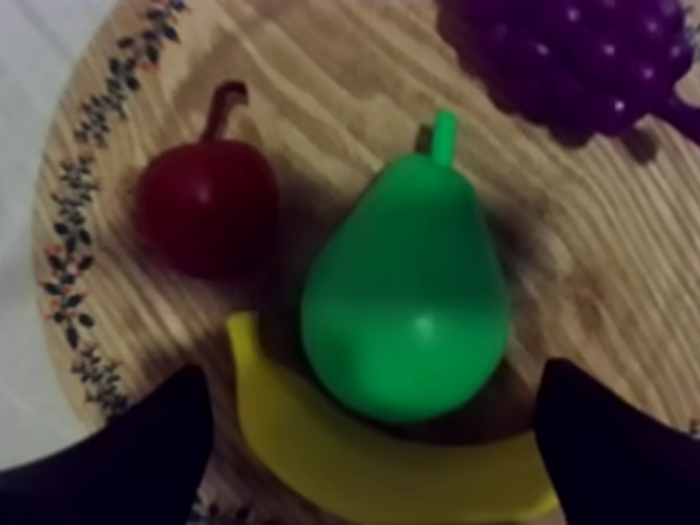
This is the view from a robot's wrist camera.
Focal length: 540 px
Q1. Camera-to-spot at (533, 373) range, in cm?
A1. 20.3 centimetres

Q2. From the camera's viewpoint, is the spot at (218, 239) closer in than the spot at (324, 55)?
A2. yes

Q3. The small red fruit @ (207, 204) or the spot at (109, 74): which one is farther away from the camera?
A3. the spot at (109, 74)

Q4. Assess if the spot at (248, 90) is at a larger distance from the camera than the spot at (369, 203).
A4. yes

Q5. Looking at this photo, what's the depth of the grapes @ (586, 57), in cm?
A5. 15.3 centimetres

Q6. Range to the pear @ (407, 300), in cm?
A6. 14.6 centimetres

Q7. what depth is the spot at (351, 359) at
Use cm.
A7. 15.3 centimetres

